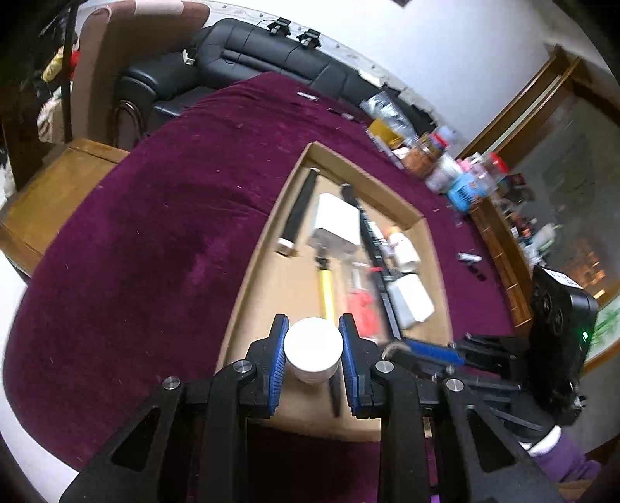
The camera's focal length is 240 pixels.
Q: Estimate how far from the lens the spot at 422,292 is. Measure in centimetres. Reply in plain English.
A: In camera coordinates, the spot at 422,292 has a depth of 23.5 centimetres.
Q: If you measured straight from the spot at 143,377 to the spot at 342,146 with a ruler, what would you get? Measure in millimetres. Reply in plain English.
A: The spot at 342,146 lies at a distance from the spot at 143,377 of about 446 millimetres.
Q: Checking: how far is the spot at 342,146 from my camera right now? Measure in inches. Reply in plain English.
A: Measured from the camera, the spot at 342,146 is 16.1 inches away.
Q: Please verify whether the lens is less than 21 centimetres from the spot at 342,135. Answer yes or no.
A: No
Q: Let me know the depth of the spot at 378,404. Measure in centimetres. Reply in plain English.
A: From where the picture was taken, the spot at 378,404 is about 6.6 centimetres away.
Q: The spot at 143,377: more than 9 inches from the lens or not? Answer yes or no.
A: No
